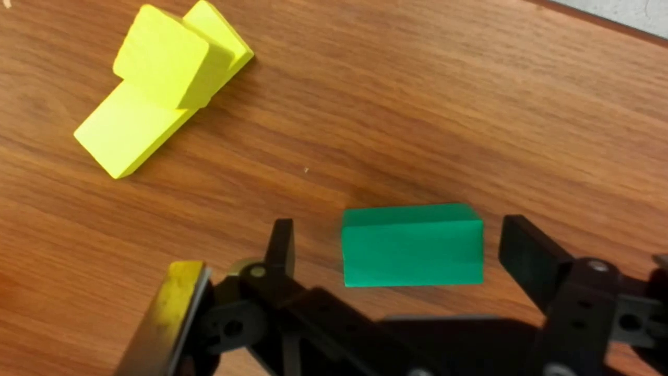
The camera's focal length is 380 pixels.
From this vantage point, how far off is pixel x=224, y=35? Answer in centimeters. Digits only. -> 17.0
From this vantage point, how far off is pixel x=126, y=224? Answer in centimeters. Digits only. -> 20.4
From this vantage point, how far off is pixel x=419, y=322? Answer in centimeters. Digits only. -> 9.3
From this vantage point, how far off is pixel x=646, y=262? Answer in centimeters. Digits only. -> 18.4
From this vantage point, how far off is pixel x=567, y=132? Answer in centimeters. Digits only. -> 17.5
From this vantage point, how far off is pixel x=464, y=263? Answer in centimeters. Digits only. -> 15.1
